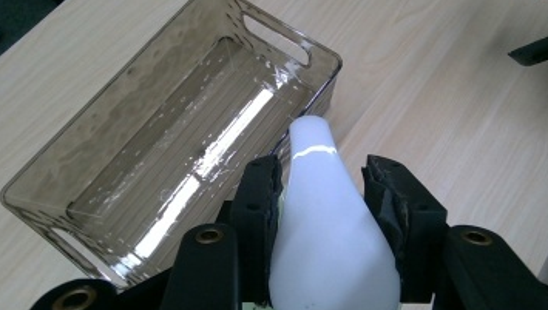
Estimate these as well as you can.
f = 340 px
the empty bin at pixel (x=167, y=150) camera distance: 35.4 cm
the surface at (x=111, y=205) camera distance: 33.8 cm
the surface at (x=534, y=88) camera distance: 35.9 cm
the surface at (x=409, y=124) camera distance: 35.1 cm
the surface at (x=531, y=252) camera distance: 30.1 cm
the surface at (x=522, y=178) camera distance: 32.6 cm
